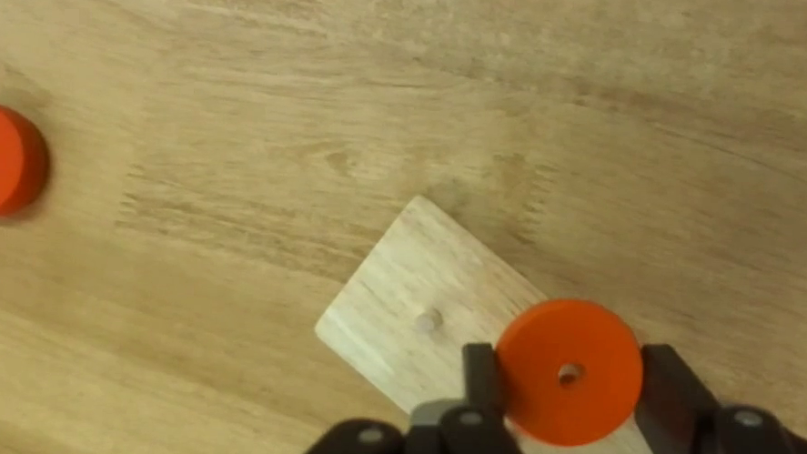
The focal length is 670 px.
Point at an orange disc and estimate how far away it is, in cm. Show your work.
Position in the image: (588, 412)
Endpoints: (562, 299), (580, 445)
Span in the image = sqrt((580 - 562)^2 + (445 - 299)^2) = 147 px
Physical span: about 3.7 cm
Depth = focal length * physical span / span in the image = 670 * 3.7 / 147 = 16.9 cm
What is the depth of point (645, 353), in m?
0.162
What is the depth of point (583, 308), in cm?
16.1
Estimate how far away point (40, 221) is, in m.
0.230
